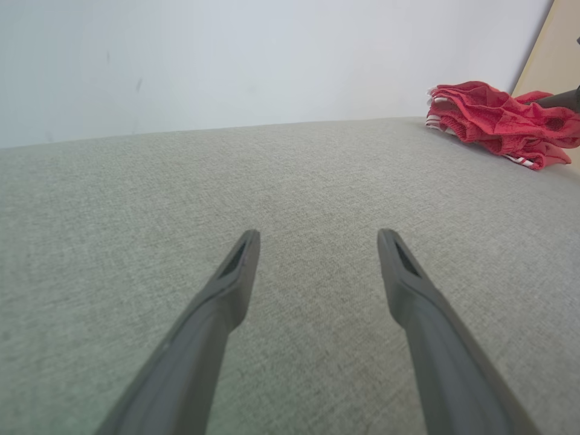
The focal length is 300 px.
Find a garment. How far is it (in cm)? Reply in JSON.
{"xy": [502, 123], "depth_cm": 31.8}
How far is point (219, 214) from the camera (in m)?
0.15
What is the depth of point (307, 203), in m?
0.18
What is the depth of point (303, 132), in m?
0.31
